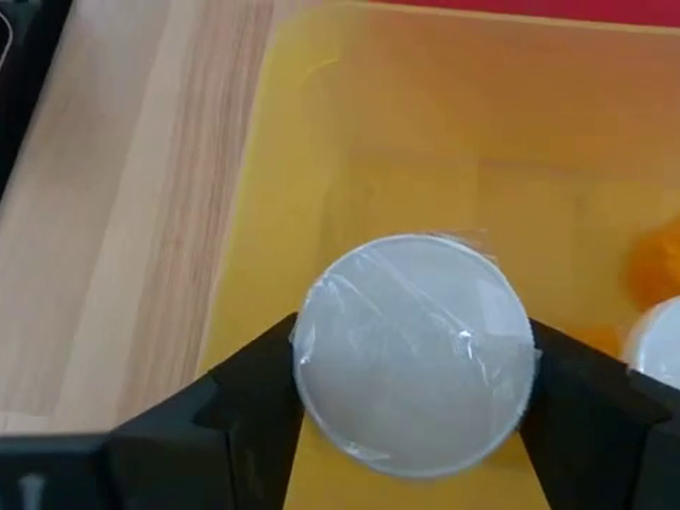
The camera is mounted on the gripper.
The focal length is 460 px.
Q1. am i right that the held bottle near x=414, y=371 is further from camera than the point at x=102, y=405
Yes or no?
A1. No.

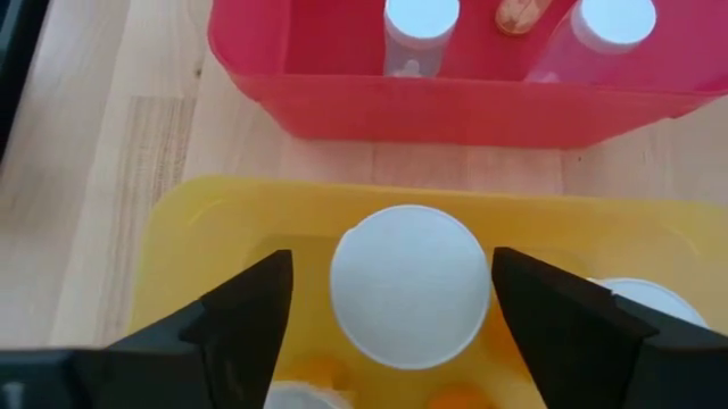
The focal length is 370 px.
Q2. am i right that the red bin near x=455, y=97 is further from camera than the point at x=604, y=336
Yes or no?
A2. Yes.

